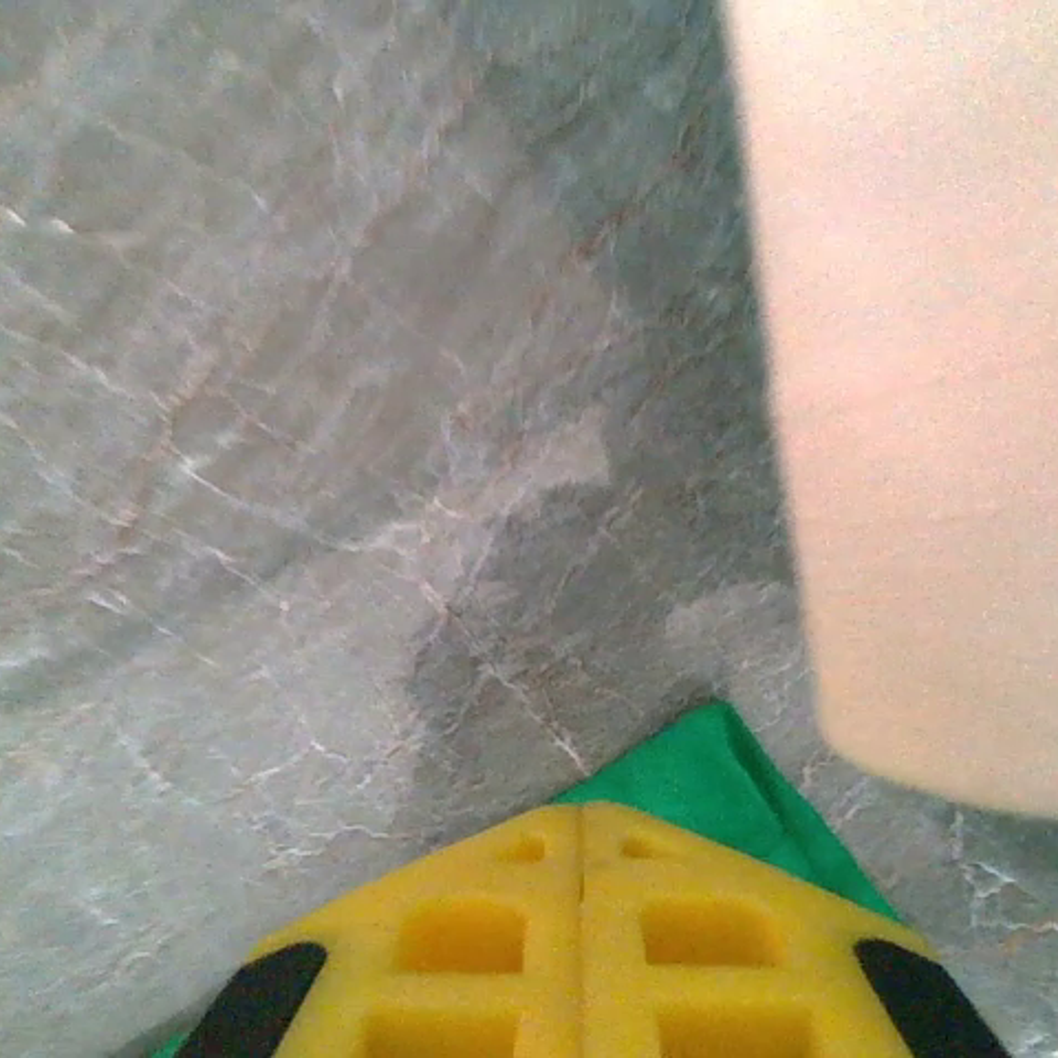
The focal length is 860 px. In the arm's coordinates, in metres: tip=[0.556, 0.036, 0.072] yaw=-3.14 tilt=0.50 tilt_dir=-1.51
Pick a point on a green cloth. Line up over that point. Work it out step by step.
Green cloth: at (704, 776)
Where the gripper would land: (596, 749)
Gap right in the picture ≈ 0.018 m
Gap up in the picture ≈ -0.004 m
Picture right, in the arm's axes = (cos(yaw), sin(yaw)) = (cos(-3.14), sin(-3.14)) = (-1.000, -0.002)
Picture up, in the arm's axes = (-sin(yaw), cos(yaw)) = (0.002, -1.000)
Move = gap right × picture right + gap up × picture up = 0.018 × (-1.000, -0.002) + (-0.004) × (0.002, -1.000) = (-0.018, 0.004) m
New position = tip + move = (0.556, 0.036) + (-0.018, 0.004) = (0.538, 0.040) m
Length of the move = √((-0.018)² + 0.004²) = 0.018 m
Lined up before moving (within 0.02 m)? 0.018 < 0.02, so yes
